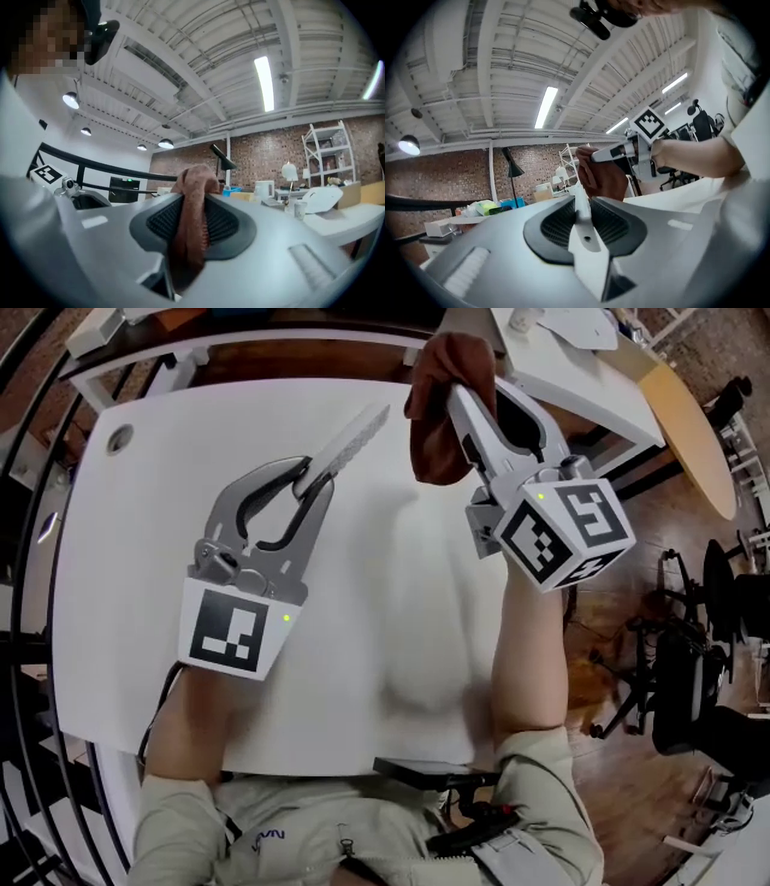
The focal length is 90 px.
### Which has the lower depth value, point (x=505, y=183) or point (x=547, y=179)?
Point (x=505, y=183).

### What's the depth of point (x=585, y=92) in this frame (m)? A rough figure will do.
Around 2.3 meters.

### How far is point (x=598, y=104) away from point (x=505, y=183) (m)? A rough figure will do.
Around 3.7 meters.

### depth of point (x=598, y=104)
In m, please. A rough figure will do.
Around 3.0 meters.

